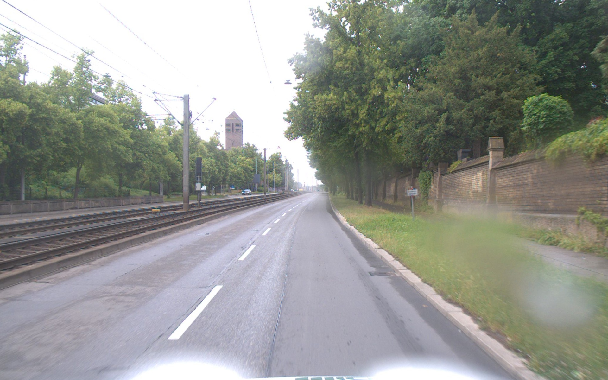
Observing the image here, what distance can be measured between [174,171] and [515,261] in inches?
2392

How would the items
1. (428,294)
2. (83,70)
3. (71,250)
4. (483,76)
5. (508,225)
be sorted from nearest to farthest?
(428,294) → (71,250) → (508,225) → (483,76) → (83,70)

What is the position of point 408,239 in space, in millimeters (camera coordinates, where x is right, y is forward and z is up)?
(2488, 12739, -1245)

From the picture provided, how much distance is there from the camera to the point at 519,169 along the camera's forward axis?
1685 cm

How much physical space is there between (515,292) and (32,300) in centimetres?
634

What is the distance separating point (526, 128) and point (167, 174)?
54064mm

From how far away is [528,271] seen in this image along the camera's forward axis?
689cm

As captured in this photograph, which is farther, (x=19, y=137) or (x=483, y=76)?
(x=19, y=137)

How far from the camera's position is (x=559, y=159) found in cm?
1362

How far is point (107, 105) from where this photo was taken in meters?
49.2

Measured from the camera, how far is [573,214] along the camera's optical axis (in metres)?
13.1

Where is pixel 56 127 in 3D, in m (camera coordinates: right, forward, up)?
(-18.22, 36.90, 4.10)

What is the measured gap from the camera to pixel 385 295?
7.49 meters

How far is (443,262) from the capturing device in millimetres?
7970

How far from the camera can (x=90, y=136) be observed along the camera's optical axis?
43609 millimetres

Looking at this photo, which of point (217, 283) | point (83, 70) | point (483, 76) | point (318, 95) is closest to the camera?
point (217, 283)

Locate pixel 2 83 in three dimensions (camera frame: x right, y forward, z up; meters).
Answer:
(-19.92, 33.23, 6.43)

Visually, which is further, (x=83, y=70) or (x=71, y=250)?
(x=83, y=70)

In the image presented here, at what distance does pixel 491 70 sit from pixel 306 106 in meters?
14.8

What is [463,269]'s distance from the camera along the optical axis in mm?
7355

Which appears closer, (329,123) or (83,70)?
(329,123)

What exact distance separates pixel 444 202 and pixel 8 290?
2334 cm

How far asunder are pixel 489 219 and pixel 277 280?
1216cm
